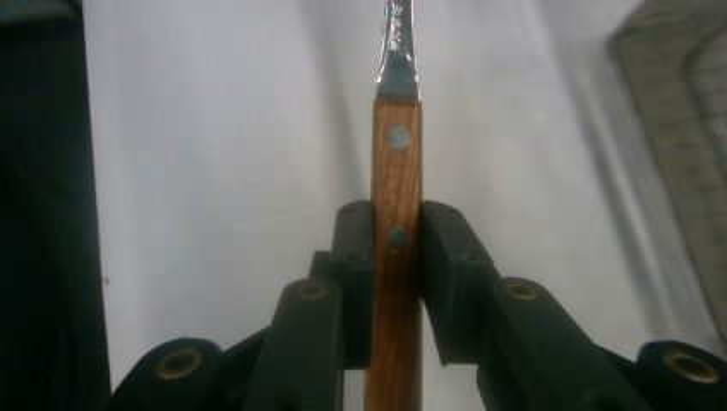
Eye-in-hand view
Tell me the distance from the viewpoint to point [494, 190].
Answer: about 15.8 centimeters
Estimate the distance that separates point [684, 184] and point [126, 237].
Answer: about 22.7 centimeters
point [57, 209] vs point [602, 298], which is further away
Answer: point [57, 209]
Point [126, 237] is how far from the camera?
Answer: about 15.8 centimeters
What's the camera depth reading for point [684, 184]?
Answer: about 14.3 centimeters
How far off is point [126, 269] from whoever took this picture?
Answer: about 15.5 centimeters
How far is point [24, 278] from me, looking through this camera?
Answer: about 17.2 centimeters
